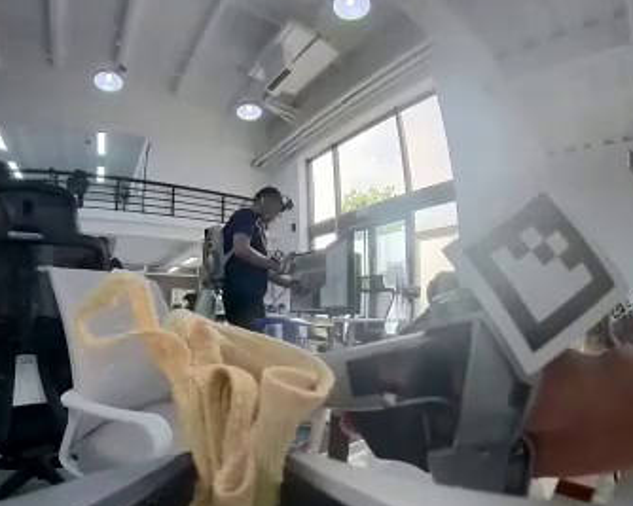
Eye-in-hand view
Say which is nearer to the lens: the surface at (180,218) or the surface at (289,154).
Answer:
The closer one is the surface at (180,218).
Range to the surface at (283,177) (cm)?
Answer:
It's roughly 657 centimeters from the lens.
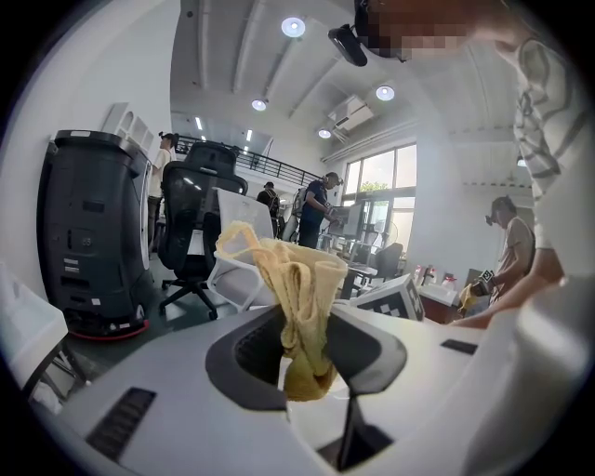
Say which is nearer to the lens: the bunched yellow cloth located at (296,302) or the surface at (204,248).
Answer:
The closer one is the bunched yellow cloth located at (296,302).
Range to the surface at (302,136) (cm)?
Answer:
It's roughly 528 centimeters from the lens.
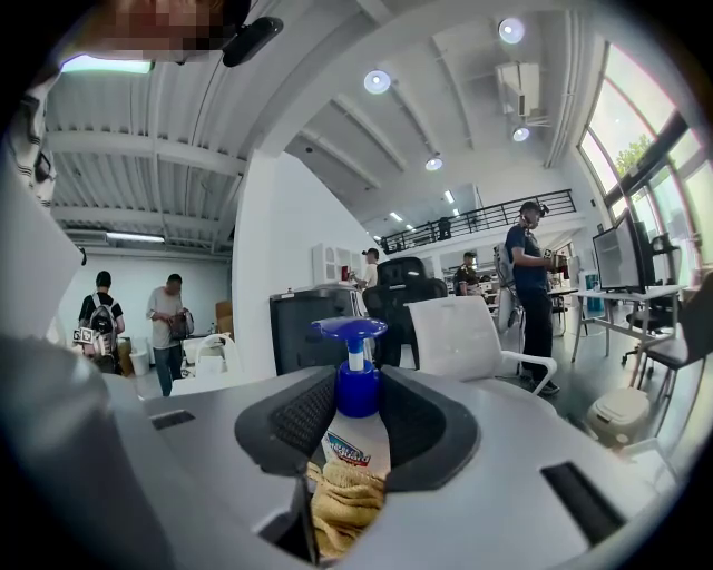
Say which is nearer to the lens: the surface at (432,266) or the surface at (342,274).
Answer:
The closer one is the surface at (342,274).
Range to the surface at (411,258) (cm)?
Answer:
It's roughly 92 centimeters from the lens.
